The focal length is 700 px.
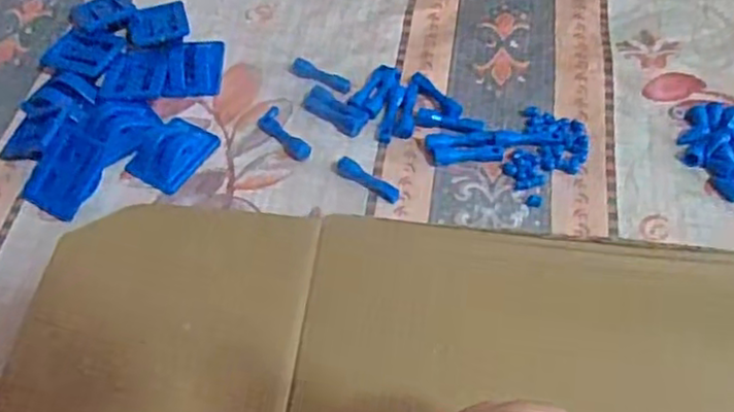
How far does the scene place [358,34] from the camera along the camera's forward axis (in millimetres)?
447

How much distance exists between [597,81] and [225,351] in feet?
0.852

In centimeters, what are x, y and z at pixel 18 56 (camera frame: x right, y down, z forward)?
(-22.3, -9.6, 44.9)

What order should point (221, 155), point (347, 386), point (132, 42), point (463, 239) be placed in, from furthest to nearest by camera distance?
point (132, 42) → point (221, 155) → point (463, 239) → point (347, 386)

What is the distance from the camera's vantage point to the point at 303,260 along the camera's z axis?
34.6 centimetres

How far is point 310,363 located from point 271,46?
216mm

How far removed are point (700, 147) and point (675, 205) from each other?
1.63 inches

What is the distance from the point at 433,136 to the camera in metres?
0.389

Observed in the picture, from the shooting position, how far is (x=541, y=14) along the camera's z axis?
0.449 m

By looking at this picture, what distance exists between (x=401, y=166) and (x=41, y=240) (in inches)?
7.49

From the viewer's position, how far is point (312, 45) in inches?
17.40

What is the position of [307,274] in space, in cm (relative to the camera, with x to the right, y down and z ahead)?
(-2.9, 3.3, 34.1)

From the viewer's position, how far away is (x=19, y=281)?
0.347 meters

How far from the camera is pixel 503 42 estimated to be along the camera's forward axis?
0.433m

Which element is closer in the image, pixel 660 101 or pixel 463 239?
pixel 463 239

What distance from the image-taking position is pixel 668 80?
408 mm

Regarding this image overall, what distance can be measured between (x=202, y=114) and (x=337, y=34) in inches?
4.02

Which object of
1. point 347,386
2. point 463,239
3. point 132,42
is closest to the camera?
point 347,386

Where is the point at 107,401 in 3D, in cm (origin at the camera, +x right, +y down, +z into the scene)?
(-11.2, 8.4, 30.2)

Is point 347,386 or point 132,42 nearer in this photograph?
point 347,386

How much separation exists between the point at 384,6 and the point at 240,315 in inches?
9.30

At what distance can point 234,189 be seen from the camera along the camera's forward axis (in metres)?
0.378

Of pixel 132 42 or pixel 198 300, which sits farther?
pixel 132 42
